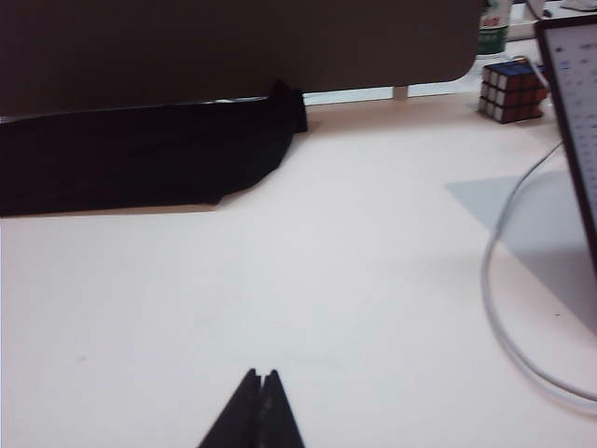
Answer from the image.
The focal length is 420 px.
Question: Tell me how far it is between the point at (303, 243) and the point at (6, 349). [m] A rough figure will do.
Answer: 0.23 m.

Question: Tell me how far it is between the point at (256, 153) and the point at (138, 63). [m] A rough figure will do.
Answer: 0.25 m.

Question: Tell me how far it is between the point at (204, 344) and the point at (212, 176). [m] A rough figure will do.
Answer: 0.23 m.

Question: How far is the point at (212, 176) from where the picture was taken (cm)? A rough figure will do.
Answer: 47 cm.

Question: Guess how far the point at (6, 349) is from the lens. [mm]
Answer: 293 mm.

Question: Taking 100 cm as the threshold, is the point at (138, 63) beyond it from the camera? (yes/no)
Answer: No.

